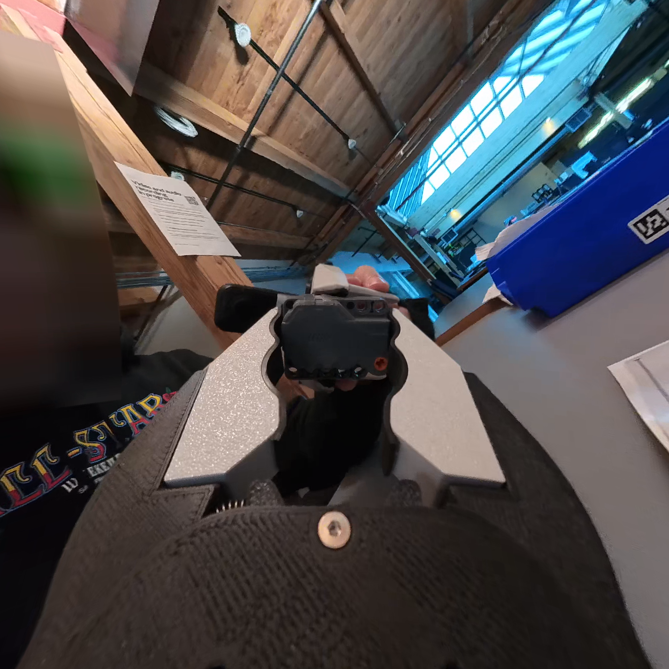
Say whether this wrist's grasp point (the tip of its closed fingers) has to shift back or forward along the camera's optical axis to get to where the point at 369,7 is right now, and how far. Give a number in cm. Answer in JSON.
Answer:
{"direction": "forward", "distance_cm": 263.3}

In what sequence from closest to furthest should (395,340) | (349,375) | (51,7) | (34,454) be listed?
(395,340) → (349,375) → (34,454) → (51,7)

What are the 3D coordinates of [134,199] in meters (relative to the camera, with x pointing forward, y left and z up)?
(1.019, 0.727, 0.489)

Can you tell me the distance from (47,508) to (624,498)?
1.145 ft

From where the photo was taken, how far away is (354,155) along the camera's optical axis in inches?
178.28

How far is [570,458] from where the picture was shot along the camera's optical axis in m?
0.153

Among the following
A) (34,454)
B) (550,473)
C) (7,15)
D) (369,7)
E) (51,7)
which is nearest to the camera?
(550,473)

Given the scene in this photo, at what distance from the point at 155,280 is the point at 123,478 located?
347.9cm

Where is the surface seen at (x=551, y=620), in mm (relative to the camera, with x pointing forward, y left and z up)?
(40, -31, -41)

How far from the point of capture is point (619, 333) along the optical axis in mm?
224

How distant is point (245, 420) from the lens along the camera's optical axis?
0.244 ft

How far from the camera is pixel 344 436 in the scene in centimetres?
39.4

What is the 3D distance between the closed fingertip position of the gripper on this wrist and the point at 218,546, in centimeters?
11.8

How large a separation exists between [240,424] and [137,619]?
0.123 ft

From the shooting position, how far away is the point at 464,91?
4.286 meters

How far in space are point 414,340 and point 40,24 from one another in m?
2.193

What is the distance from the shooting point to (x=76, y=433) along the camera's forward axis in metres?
0.244

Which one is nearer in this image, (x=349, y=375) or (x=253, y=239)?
(x=349, y=375)

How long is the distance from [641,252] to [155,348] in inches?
158.42

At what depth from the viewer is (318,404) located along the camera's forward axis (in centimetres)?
40.0

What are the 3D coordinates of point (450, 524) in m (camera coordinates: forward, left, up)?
(0.050, -0.021, -0.034)

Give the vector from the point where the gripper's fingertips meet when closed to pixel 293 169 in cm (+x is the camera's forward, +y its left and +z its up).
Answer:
(341.1, 52.4, 208.5)

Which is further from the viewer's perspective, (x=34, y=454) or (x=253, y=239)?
(x=253, y=239)

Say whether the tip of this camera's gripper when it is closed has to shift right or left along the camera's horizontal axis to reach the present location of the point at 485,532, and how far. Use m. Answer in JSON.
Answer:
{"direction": "right", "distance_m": 0.027}

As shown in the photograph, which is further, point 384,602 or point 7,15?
point 7,15

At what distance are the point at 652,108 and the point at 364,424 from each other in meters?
5.710

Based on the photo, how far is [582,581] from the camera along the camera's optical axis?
4.7 centimetres
